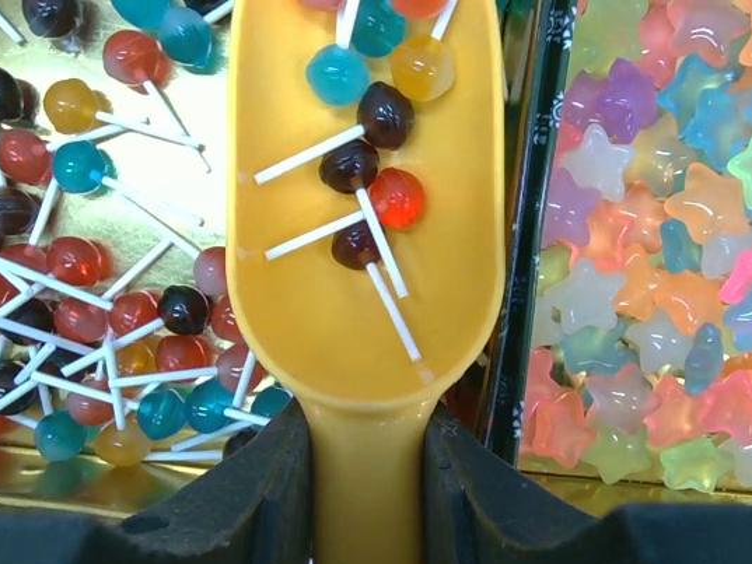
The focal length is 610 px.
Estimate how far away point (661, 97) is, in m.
0.165
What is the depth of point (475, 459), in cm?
10.1
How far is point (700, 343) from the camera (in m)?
0.173
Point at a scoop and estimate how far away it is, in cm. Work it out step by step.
Location: (318, 329)
Endpoints: (244, 334), (486, 338)
Span in the image = √((486 - 244)² + (338 - 334)²) = 242 px
True span ≈ 5.0 cm
Depth = focal length × true span / span in the image = 610 × 5.0 / 242 = 12.6 cm
